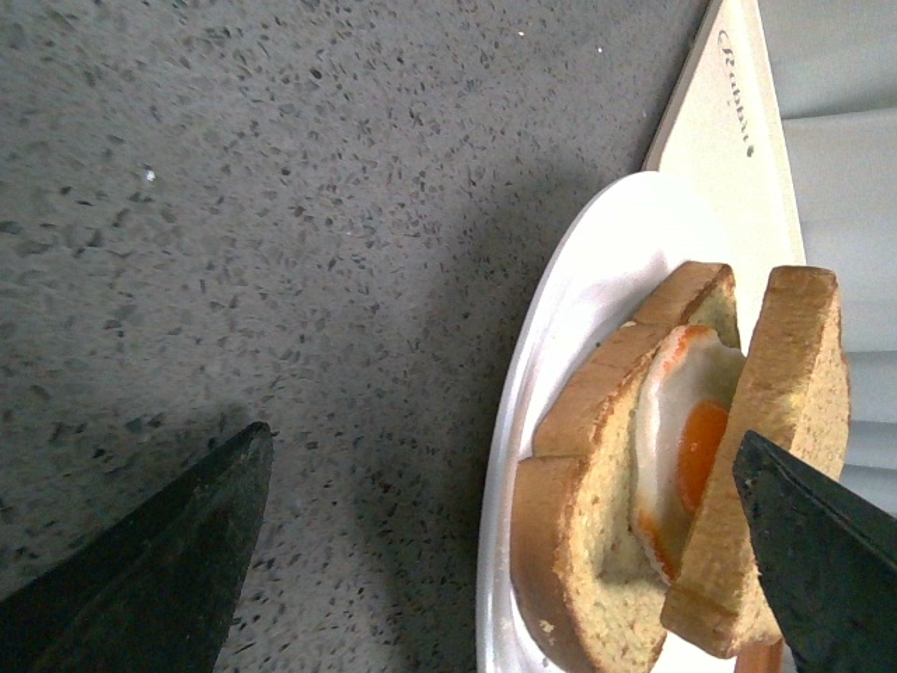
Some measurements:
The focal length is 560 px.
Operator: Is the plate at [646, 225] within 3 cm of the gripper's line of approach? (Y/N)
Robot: N
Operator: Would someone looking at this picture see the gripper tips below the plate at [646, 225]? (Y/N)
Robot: Y.
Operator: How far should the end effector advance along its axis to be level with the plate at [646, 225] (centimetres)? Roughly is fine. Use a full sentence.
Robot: Projected onto the approach axis, the distance from the fingertips to the plate at [646, 225] comes to 10 cm.
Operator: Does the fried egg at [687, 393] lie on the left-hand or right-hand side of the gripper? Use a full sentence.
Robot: Relative to the gripper, the fried egg at [687, 393] is on the right.
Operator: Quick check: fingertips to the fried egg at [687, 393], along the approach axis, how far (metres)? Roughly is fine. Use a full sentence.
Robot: The approach-axis offset between the TCP and the fried egg at [687, 393] is 0.08 m.
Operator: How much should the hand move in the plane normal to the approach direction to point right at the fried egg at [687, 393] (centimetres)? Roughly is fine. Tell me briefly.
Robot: You'd move 7 cm to the right and 4 cm down.
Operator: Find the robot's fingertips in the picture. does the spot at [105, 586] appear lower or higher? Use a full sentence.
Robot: In the picture, the spot at [105, 586] appears lower than the robot's fingertips.
